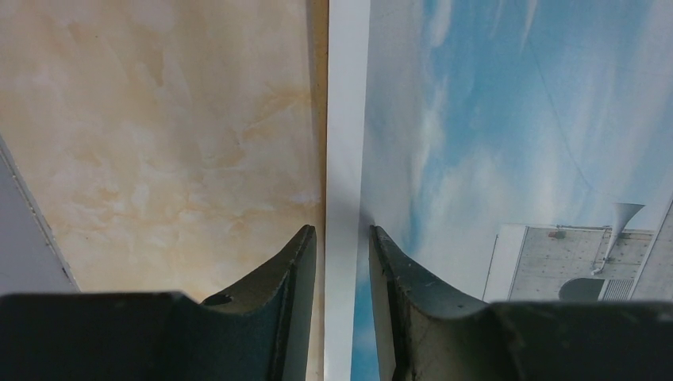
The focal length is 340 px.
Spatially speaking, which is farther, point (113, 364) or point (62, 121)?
point (62, 121)

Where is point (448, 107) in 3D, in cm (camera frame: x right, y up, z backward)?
(4.1, 3.2, -13.2)

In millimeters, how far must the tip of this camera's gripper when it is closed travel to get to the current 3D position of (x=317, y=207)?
17

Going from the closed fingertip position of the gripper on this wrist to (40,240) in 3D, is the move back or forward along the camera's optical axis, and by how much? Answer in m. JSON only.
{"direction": "forward", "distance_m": 0.023}

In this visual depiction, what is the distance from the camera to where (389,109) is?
134mm

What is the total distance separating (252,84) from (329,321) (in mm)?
118

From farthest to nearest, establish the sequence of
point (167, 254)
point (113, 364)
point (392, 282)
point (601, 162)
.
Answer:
point (167, 254), point (601, 162), point (392, 282), point (113, 364)

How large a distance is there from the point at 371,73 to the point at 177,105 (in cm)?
8.1

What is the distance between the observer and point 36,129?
150 millimetres

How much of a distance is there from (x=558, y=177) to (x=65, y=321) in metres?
0.159

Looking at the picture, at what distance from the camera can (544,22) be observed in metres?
0.120

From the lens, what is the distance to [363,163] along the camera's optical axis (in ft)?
0.467

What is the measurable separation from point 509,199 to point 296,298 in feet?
0.338

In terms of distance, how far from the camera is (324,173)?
148mm

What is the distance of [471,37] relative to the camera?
0.123 meters

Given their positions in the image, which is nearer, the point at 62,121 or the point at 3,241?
the point at 62,121

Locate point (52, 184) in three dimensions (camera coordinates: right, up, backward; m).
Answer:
(-0.136, 0.003, -0.159)

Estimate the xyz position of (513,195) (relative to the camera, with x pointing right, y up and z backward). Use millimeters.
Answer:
(72, -2, -144)

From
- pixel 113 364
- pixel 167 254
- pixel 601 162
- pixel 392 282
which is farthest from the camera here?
pixel 167 254

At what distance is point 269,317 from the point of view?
0.203 feet

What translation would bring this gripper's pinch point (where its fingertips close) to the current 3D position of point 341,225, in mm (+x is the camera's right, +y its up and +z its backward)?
(0, 4, -4)

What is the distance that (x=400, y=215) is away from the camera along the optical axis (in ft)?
0.495

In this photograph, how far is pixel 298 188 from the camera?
15.1cm

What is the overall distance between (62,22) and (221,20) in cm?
6.4

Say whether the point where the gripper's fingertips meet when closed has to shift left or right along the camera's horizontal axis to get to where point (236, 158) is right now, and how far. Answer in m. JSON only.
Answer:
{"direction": "left", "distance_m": 0.045}

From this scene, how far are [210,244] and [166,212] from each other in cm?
2.5
